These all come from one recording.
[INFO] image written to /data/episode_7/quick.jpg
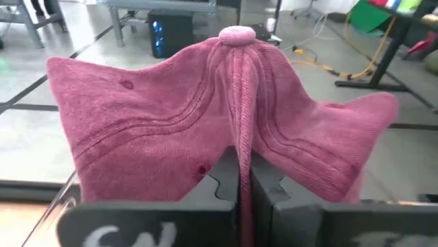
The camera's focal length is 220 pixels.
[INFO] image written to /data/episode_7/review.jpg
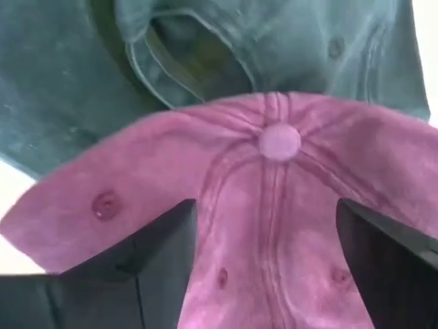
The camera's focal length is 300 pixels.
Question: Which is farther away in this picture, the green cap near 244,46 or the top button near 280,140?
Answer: the green cap

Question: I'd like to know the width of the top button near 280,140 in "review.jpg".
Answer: about 0.016 m

